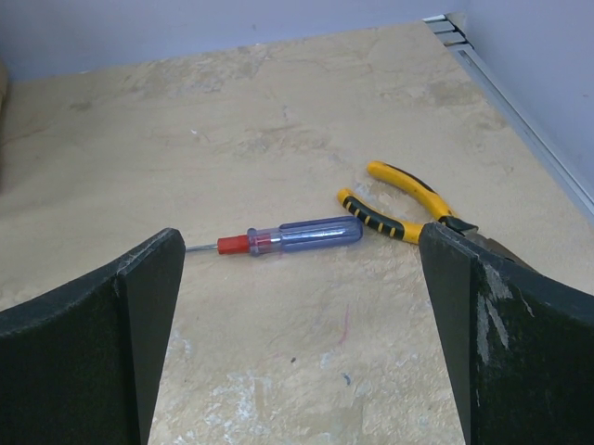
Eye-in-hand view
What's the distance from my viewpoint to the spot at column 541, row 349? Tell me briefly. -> Somewhere near 0.075 meters.
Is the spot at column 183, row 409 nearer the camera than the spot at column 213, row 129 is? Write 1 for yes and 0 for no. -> 1
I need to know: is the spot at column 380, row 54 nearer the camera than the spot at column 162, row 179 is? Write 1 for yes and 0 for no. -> 0
